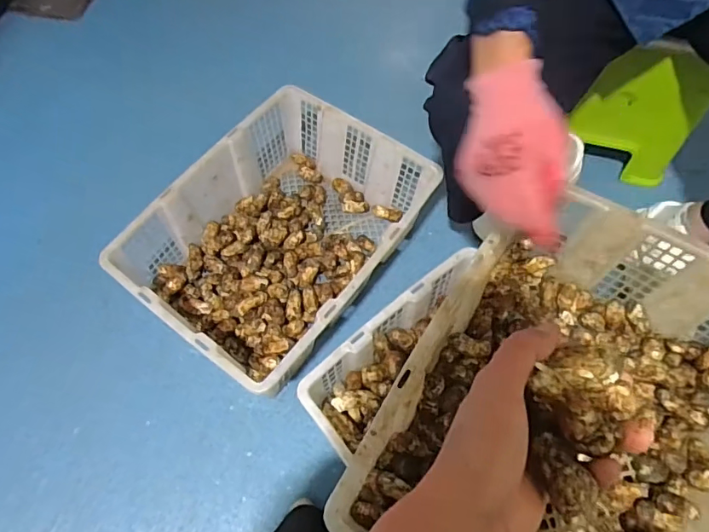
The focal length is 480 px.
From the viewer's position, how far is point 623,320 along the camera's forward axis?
68.8cm

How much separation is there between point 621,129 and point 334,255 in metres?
0.595

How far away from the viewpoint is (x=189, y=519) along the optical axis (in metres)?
0.731

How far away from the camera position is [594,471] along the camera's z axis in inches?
11.01

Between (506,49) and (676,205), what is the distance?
604 mm

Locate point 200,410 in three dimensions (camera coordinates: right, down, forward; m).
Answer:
(-0.269, 0.252, 0.824)

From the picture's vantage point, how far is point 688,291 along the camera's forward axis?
619 mm

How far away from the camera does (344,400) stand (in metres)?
0.717

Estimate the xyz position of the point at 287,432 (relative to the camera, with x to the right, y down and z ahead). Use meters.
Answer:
(-0.113, 0.278, 0.802)

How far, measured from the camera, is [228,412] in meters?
0.816

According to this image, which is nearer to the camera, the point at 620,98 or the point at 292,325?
the point at 292,325

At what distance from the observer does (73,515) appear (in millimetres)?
735

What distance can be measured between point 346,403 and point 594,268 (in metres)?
0.388

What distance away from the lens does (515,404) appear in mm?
262

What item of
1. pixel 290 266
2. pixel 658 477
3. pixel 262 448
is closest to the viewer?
pixel 658 477

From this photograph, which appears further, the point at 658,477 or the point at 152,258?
the point at 152,258

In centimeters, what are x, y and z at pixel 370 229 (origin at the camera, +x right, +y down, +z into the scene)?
(2.9, -7.3, 98.0)

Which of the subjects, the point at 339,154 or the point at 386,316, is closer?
the point at 386,316

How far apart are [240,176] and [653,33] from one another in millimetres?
687

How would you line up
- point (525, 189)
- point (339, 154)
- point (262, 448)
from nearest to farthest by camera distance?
point (525, 189) → point (262, 448) → point (339, 154)

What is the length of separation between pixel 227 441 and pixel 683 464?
0.622 m

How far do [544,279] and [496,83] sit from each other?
1.207ft

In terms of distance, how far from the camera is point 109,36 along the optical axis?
4.794 ft
